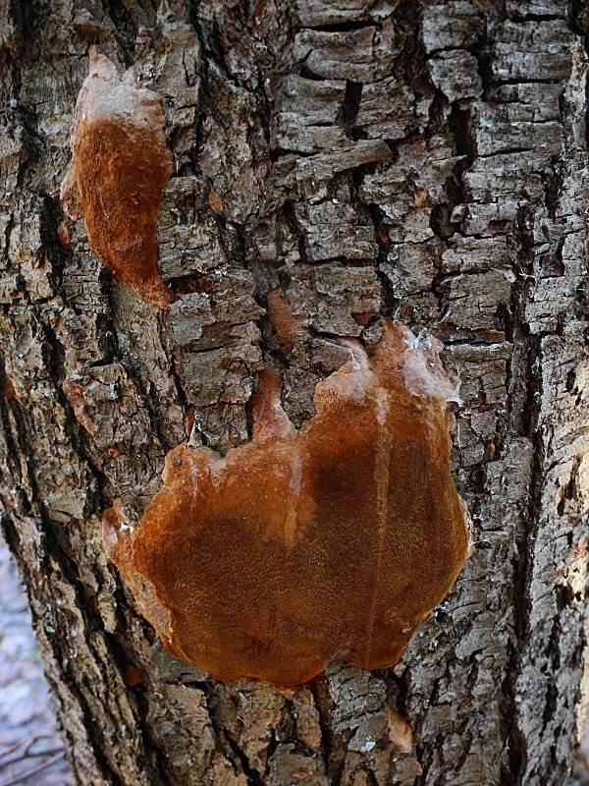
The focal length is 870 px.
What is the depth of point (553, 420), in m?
0.391
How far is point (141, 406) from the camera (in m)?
0.372
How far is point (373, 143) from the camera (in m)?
0.344
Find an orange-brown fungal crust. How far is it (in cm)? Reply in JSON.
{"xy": [309, 527], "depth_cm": 36.1}
